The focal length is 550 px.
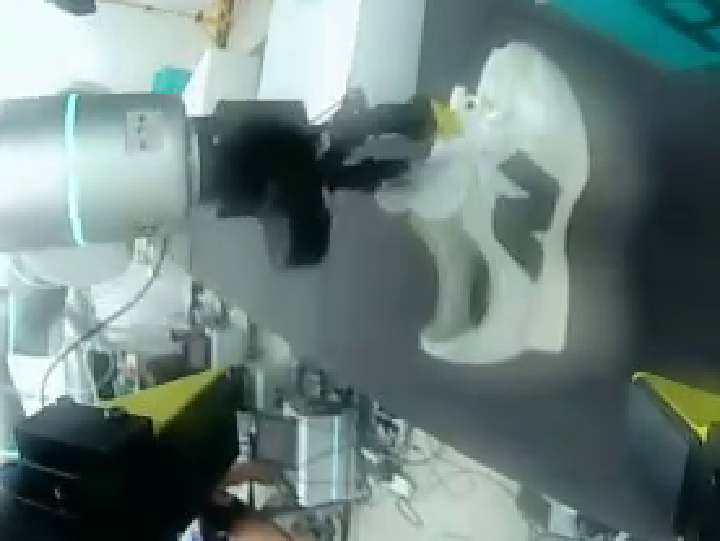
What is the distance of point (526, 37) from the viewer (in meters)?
0.499

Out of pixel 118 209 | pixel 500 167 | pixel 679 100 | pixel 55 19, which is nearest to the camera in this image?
pixel 118 209

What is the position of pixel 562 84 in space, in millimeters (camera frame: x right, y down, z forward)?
(182, -165, 449)

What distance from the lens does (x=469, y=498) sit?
5.744ft

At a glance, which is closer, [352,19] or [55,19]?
[352,19]

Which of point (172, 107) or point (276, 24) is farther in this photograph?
point (276, 24)

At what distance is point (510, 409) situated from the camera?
20.55 inches

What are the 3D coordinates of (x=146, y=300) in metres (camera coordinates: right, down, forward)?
(-1.818, 0.301, 4.448)

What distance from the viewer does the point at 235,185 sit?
0.356m

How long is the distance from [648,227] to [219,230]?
1354 mm

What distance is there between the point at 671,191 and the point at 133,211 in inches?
14.92

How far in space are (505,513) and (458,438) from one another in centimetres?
119.5

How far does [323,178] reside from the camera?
38.3 centimetres

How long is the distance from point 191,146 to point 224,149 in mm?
24

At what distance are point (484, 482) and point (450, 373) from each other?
1.253 metres

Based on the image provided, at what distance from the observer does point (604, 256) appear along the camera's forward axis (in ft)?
1.393

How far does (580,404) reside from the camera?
0.444 metres

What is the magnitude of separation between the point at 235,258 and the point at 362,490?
4.696 feet

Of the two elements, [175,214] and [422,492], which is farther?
[422,492]

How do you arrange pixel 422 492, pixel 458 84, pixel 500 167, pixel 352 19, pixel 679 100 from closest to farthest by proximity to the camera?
pixel 679 100 → pixel 500 167 → pixel 458 84 → pixel 352 19 → pixel 422 492

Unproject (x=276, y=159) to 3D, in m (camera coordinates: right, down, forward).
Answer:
(-0.056, -0.072, 0.357)

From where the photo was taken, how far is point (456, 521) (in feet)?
5.927

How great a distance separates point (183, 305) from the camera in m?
4.606
